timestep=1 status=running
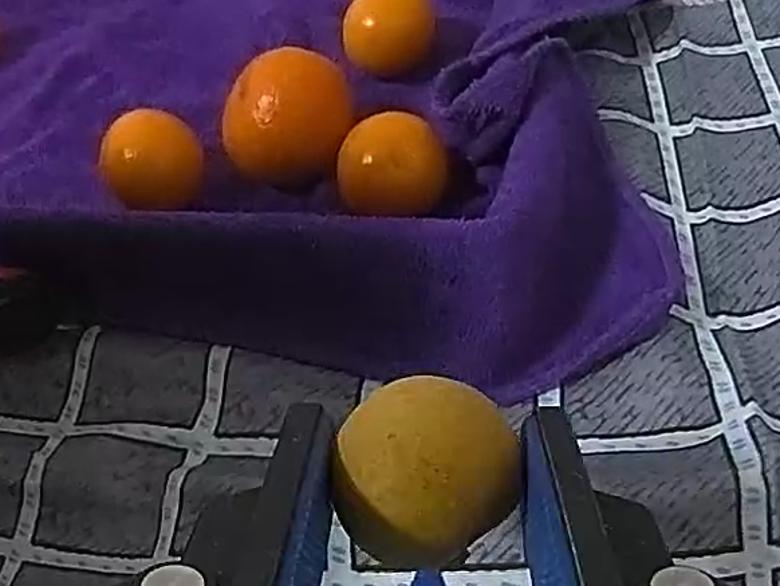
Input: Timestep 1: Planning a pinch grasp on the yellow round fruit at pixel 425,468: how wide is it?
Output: Around 1.1 inches.
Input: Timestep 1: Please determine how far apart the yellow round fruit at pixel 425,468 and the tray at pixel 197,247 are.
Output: Around 4.5 inches.
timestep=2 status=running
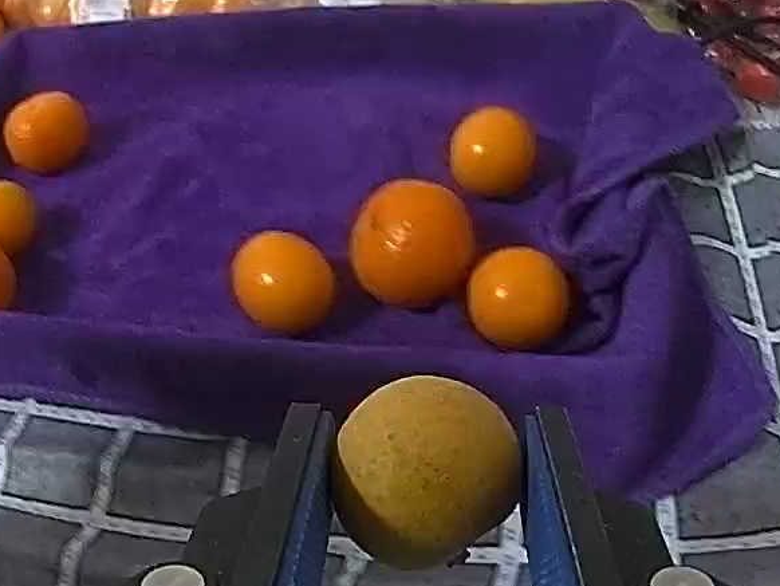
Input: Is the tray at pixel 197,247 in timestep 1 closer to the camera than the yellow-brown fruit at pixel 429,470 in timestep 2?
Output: Nope.
